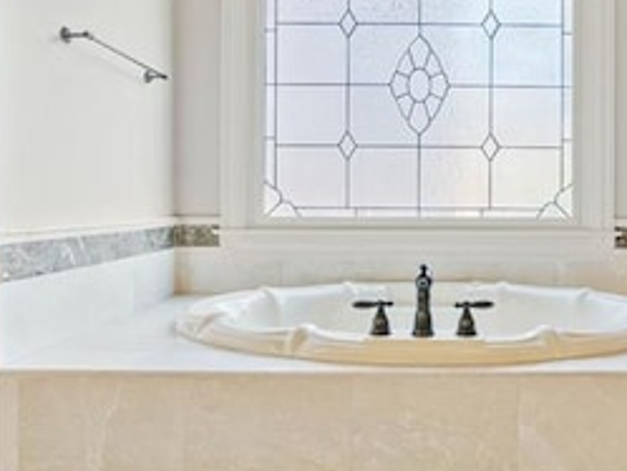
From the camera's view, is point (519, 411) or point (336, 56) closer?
point (519, 411)

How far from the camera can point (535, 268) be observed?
8.25 feet

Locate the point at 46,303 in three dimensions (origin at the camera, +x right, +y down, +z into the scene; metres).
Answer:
(-0.64, 0.16, 1.81)

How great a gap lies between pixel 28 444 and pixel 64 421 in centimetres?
9

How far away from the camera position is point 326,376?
59.4 inches

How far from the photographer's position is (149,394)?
155 cm

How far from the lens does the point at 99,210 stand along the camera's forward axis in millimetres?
2118

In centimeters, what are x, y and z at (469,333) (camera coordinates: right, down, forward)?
(51, 31, 211)

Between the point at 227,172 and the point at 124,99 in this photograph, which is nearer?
the point at 124,99

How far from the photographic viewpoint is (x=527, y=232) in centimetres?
252

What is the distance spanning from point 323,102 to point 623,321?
1.43 metres

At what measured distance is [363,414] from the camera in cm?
149

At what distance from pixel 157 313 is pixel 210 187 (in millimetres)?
612

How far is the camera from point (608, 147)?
8.03 ft

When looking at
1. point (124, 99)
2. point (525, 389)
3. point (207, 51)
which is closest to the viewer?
point (525, 389)

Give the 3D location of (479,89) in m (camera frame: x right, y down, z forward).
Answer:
(0.68, -0.59, 2.60)

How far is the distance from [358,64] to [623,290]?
4.49 feet

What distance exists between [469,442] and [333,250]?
4.14 ft

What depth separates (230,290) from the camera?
267 centimetres

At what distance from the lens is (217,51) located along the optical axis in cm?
266

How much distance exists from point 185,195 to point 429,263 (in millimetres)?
985

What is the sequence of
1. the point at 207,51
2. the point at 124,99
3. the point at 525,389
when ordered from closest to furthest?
the point at 525,389 < the point at 124,99 < the point at 207,51

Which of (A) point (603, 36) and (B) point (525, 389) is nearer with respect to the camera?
(B) point (525, 389)
